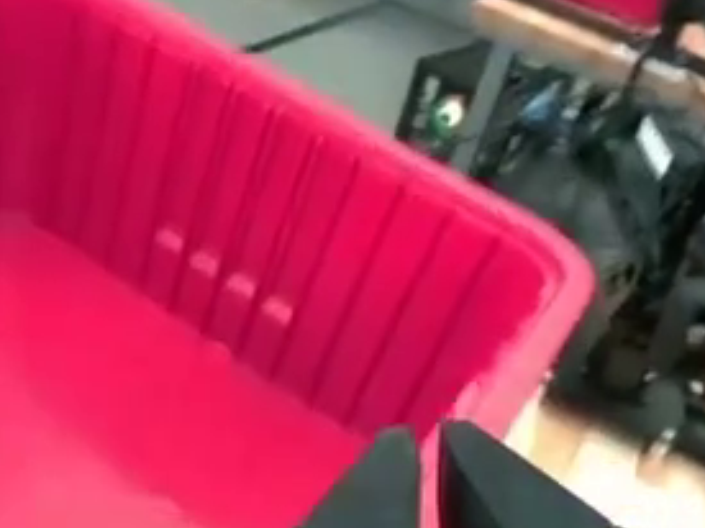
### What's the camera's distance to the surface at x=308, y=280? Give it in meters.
0.564 m

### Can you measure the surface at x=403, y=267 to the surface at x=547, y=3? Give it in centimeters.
156.7 cm

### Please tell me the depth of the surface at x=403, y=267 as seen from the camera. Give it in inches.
20.8 in

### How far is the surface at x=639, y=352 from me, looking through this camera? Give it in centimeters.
67.8 cm

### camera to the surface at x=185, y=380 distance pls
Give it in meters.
0.583 m

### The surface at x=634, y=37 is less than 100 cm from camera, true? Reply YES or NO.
NO

